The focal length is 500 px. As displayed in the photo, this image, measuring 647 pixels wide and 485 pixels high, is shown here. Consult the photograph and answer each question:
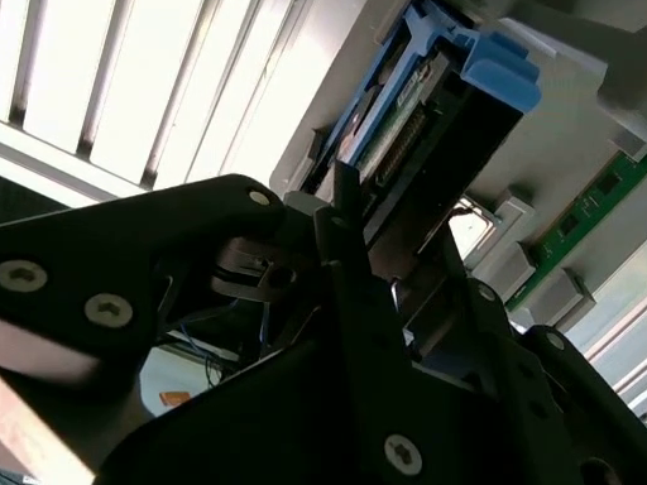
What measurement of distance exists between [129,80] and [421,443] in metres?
0.264

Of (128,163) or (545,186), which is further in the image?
(128,163)

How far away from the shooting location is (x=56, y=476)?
6.5 cm

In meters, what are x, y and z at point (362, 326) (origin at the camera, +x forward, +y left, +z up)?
(0.085, -0.007, -0.014)

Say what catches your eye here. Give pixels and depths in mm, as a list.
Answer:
- disk (423,114): 128 mm

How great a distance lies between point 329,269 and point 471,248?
0.209 metres

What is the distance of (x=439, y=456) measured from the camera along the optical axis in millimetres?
68

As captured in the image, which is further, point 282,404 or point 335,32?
point 335,32

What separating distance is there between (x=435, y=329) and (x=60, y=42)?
0.254 m

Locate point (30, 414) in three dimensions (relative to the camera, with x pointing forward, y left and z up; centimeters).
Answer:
(6.5, 3.8, -2.2)

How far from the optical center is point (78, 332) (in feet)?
0.214

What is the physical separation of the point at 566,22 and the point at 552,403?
0.143 meters

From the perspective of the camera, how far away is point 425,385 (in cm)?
8.7

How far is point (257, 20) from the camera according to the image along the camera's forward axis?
0.253 m

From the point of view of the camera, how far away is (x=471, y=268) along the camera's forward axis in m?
0.297

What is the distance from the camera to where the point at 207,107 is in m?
0.278

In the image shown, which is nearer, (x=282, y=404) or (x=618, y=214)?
(x=282, y=404)

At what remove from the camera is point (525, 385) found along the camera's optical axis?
8.8cm
